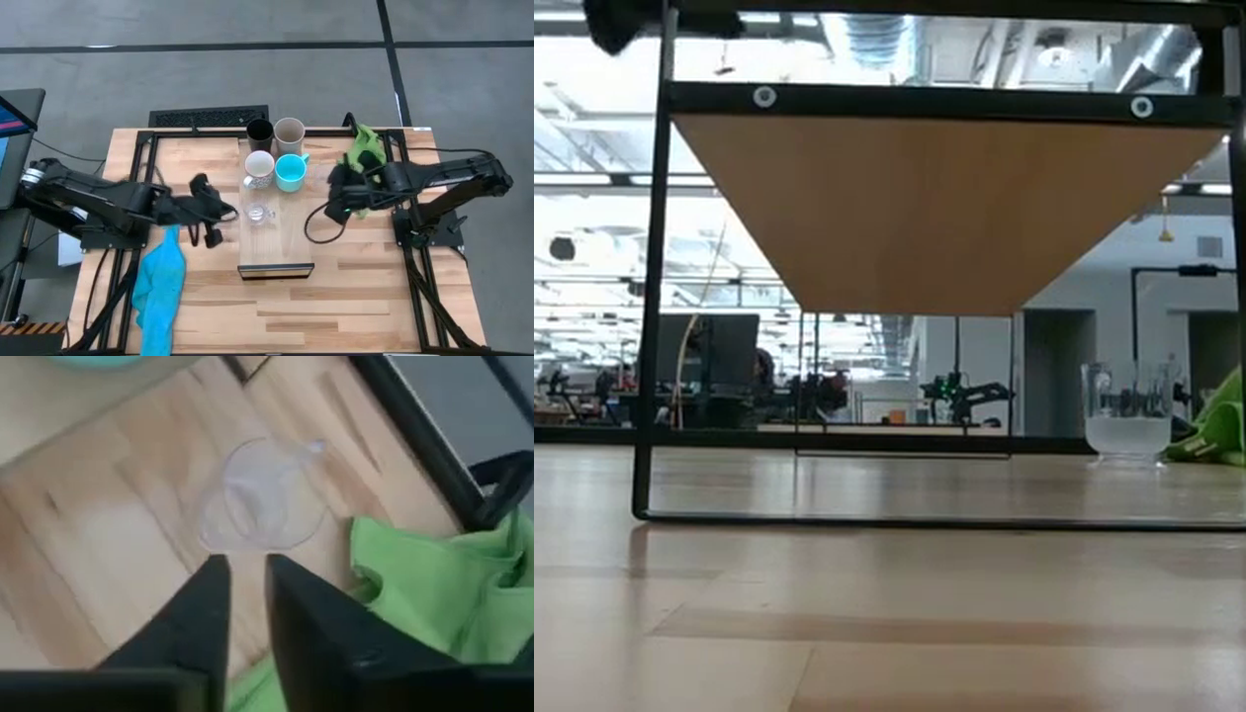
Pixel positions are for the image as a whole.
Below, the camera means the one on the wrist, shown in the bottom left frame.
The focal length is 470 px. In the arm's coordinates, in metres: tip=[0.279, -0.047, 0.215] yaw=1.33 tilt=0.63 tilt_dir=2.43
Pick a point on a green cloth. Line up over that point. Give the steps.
Green cloth: at (458, 574)
Where the gripper would land: (113, 579)
Offset right in the picture ~ 0.290 m
Offset up in the picture ~ 0.003 m
Picture right, in the arm's axes = (cos(yaw), sin(yaw)) = (cos(1.33), sin(1.33)) = (0.238, 0.971)
Picture up, in the arm's axes = (-sin(yaw), cos(yaw)) = (-0.971, 0.238)
Move = offset right * picture right + offset up * picture up = 0.290 * (0.238, 0.971) + 0.003 * (-0.971, 0.238) = (0.066, 0.282) m
Goal = tip + move = (0.279, -0.047) + (0.066, 0.282) = (0.345, 0.235) m
Distance to move = sqrt(0.066**2 + 0.282**2) = 0.290 m
Lined up before moving (within 0.02 m)? 0.290 >= 0.02, so no
